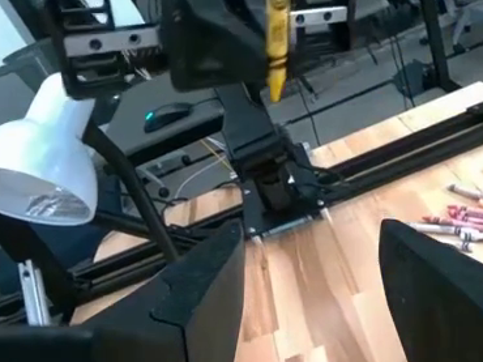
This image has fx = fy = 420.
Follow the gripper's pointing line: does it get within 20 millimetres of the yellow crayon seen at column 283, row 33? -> no
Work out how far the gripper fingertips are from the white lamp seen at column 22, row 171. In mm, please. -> 327 millimetres from the fingertips.
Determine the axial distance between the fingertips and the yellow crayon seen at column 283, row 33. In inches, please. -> Roughly 3.4 inches ahead of the tips.
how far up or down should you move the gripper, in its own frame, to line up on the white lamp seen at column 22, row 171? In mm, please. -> You'd move 73 millimetres down.
